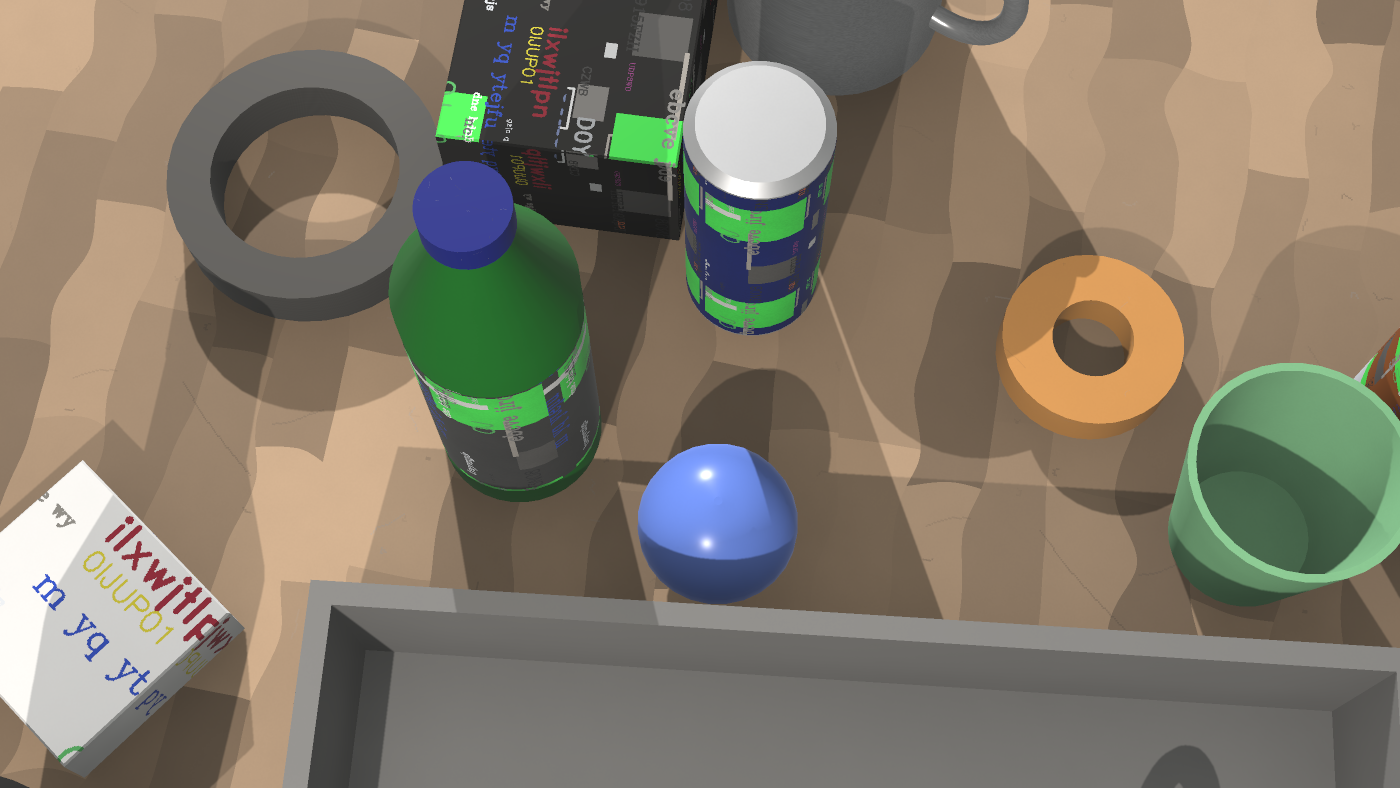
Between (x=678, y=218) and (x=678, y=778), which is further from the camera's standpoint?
(x=678, y=218)

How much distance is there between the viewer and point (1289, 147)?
809mm

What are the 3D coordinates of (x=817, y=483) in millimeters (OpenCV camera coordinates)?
(46, 35, 759)

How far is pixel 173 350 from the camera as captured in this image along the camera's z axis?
77.9cm

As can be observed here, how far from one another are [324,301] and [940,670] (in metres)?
0.28

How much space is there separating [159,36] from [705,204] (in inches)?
11.37

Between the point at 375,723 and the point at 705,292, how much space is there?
0.676ft

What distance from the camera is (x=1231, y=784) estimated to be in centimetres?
71.7

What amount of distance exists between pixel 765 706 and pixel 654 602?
8.5 cm

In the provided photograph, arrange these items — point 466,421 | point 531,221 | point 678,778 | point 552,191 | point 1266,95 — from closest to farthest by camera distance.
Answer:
point 531,221, point 466,421, point 678,778, point 552,191, point 1266,95

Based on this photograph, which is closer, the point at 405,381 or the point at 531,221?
the point at 531,221

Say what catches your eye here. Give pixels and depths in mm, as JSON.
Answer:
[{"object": "ball", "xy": [717, 524], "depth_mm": 693}, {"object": "can", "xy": [756, 194], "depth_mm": 657}]

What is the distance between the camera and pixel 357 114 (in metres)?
0.81

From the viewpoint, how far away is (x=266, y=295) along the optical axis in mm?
761

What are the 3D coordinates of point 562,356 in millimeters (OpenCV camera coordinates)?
(-45, -12, 642)

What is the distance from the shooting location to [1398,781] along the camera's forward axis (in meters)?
0.65

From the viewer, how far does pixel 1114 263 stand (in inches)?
30.33

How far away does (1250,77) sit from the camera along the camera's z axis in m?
0.82
